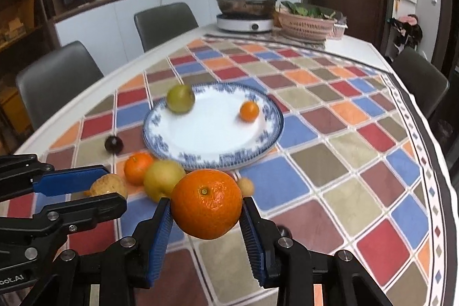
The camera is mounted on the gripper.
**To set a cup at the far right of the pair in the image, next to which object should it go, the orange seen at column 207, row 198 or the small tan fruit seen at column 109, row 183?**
the orange

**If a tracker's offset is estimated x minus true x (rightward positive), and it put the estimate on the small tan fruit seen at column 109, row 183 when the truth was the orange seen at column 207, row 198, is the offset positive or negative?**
negative

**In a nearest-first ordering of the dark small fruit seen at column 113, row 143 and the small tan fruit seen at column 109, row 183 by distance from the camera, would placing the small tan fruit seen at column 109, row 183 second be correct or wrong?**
wrong

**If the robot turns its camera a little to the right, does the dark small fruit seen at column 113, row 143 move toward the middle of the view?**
no

